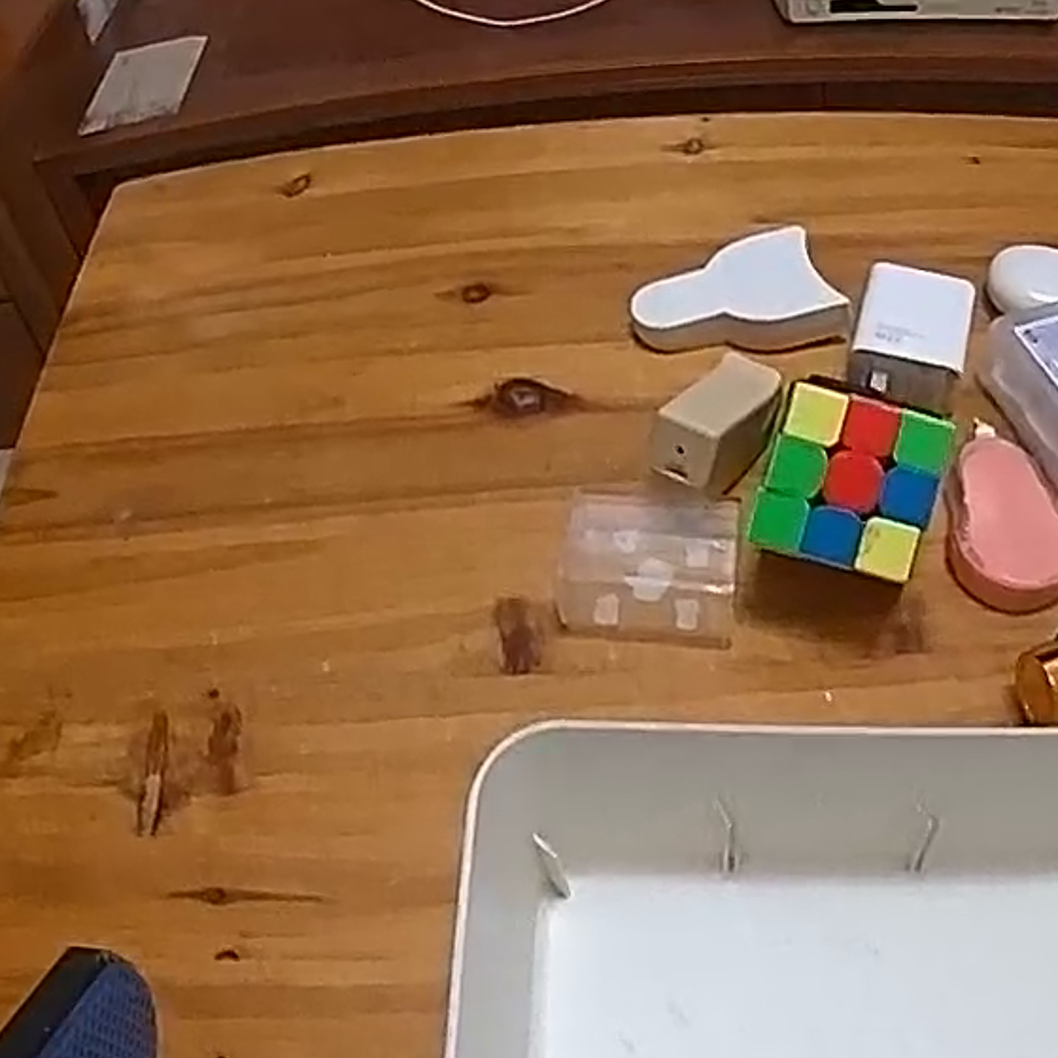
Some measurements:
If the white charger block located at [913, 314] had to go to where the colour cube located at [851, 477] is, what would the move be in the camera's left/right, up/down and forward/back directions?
Left 1.7 in, then down 3.0 in, then back 3.2 in
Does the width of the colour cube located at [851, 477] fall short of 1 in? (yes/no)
No
